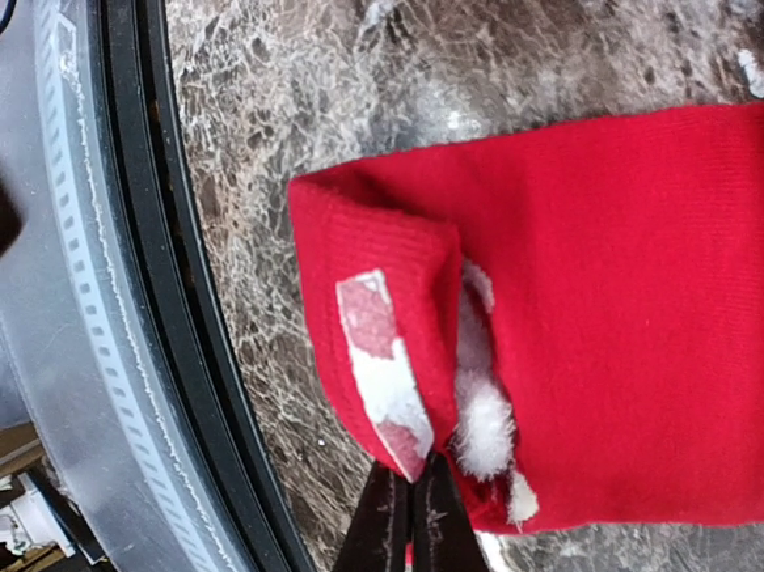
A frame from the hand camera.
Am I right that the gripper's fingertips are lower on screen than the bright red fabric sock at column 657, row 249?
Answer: yes
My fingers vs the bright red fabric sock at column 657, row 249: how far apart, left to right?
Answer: 3.7 centimeters to the right
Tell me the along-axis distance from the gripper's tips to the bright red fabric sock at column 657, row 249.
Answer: 0.7 centimeters
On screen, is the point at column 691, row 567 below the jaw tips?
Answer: yes
